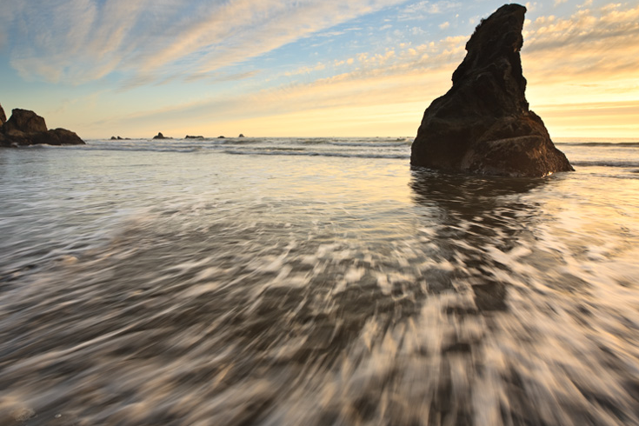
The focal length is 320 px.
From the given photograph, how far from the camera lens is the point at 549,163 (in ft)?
36.7

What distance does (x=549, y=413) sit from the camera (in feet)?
4.95

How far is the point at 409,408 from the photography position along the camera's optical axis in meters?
1.53

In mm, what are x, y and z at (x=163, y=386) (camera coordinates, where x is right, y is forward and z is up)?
(-801, 1659, -884)

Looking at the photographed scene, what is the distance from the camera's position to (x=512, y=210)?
581cm

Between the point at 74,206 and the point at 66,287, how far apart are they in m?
3.93

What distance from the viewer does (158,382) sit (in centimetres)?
169

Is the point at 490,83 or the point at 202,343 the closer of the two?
the point at 202,343

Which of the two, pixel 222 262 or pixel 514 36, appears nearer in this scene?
pixel 222 262

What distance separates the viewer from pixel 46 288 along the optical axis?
274 cm

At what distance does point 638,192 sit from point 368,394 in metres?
9.64

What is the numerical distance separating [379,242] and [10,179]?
11.6m

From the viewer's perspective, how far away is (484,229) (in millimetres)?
4634

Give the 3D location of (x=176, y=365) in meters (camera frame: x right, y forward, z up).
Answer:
(-0.80, 1.80, -0.85)

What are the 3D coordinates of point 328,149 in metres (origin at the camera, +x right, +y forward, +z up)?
(0.77, 29.23, 5.88)

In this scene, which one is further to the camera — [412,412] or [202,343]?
[202,343]

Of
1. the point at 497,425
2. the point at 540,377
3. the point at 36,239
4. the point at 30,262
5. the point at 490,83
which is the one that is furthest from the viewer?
the point at 490,83

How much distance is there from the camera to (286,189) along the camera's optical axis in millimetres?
7860

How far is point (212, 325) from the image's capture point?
7.22 ft

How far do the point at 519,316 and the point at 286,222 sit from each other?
3251mm

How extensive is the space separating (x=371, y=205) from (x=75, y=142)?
66.0 m

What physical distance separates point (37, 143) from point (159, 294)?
6704cm

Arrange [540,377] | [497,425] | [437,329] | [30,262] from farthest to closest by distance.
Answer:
[30,262]
[437,329]
[540,377]
[497,425]
